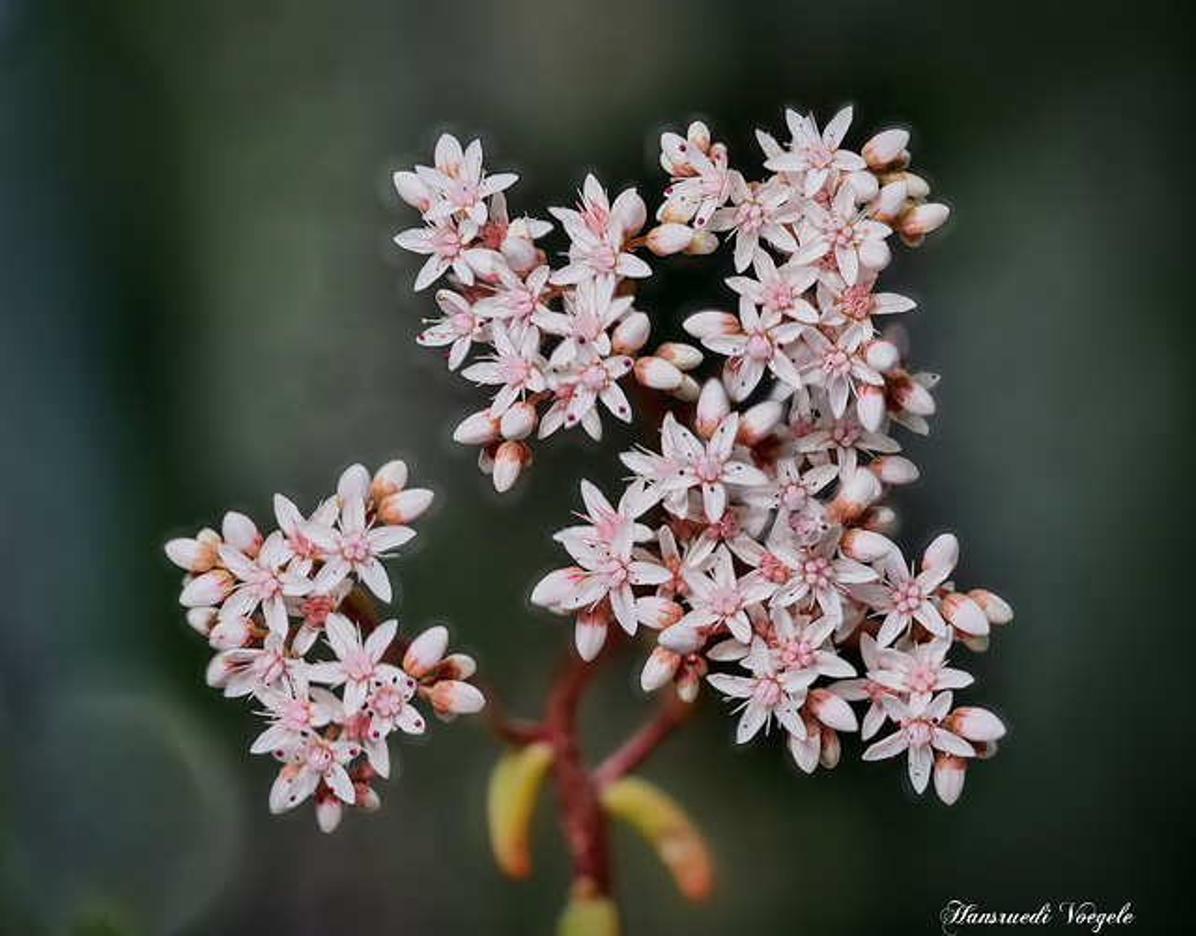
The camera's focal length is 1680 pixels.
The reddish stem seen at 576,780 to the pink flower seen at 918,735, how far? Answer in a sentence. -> They're about 2.7 cm apart.
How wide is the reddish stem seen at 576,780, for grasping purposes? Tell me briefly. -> About 0.3 cm across.
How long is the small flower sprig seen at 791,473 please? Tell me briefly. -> About 4.1 cm, I think.
